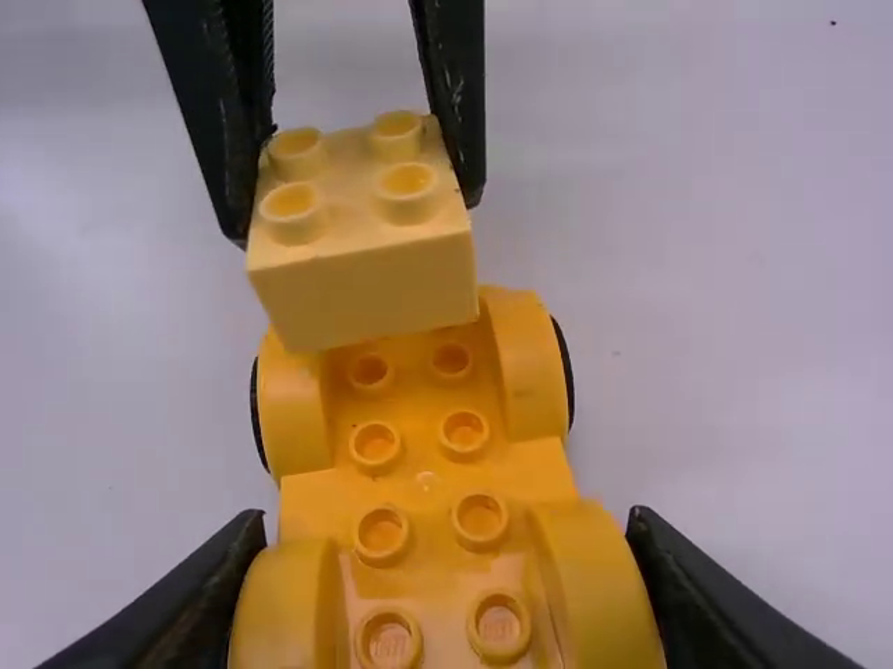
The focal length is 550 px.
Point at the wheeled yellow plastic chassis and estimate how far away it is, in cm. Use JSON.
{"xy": [423, 466], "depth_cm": 9.5}
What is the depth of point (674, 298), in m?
0.150
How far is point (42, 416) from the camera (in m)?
0.133
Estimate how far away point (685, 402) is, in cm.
12.9
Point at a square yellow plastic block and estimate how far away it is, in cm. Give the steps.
Position in the image: (371, 285)
Edge pixels: (247, 250), (467, 212)
Size in pixels = √((467 - 247)² + (250 - 212)²) = 223 px
True size ≈ 3.2 cm
Depth = focal length · true size / size in pixels = 550 · 3.2 / 223 = 7.9 cm
